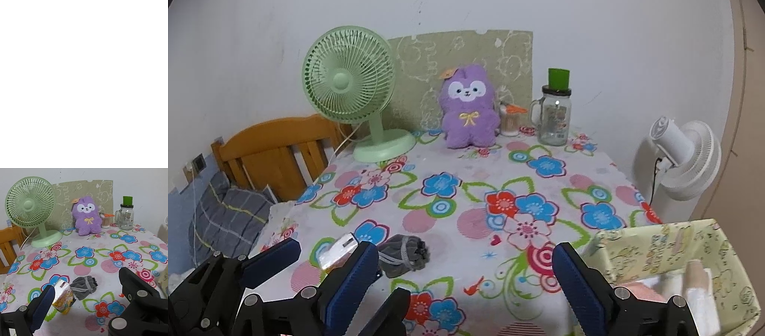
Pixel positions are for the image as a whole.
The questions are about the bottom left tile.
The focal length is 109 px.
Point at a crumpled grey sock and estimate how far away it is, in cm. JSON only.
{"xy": [84, 286], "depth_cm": 23.9}
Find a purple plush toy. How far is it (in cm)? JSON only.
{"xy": [87, 216], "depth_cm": 50.2}
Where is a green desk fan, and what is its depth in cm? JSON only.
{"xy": [30, 207], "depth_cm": 32.0}
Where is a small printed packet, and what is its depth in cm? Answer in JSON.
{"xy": [62, 299], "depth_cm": 18.2}
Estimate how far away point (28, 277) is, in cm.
30.5
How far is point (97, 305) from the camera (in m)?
0.229
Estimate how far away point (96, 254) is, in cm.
39.1
